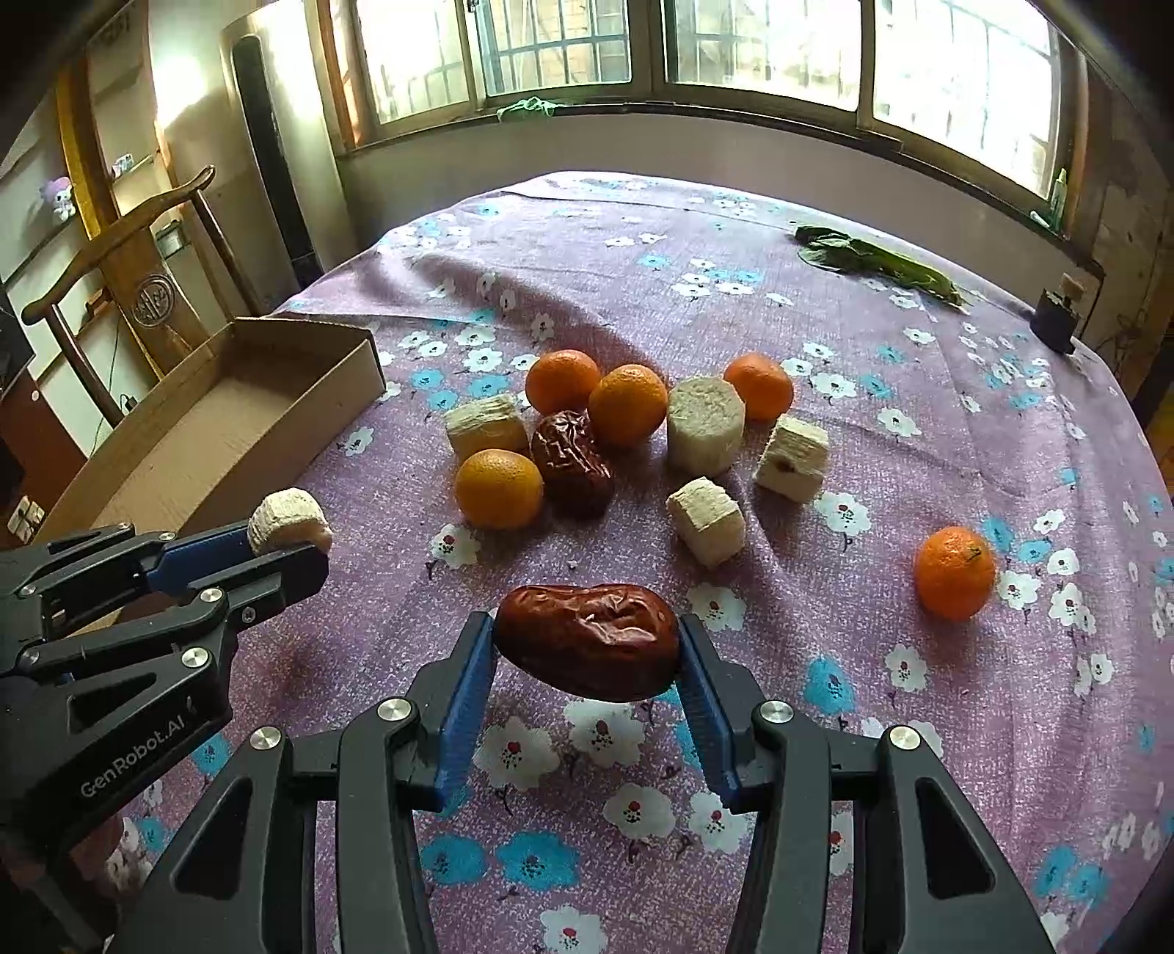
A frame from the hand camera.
Operator: Suppose the wrinkled red date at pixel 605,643 and the orange at pixel 499,485 were shifted, keeping their distances from the camera, so it looked straight through both. Which would be in front, the orange at pixel 499,485 or the wrinkled red date? Return JSON.
Robot: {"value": "the wrinkled red date"}
Operator: If y counts upward from the bottom of the image, does min(y of the wrinkled red date, y of the orange at pixel 499,485) equal the y of the wrinkled red date? Return JSON.
Robot: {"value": "yes"}
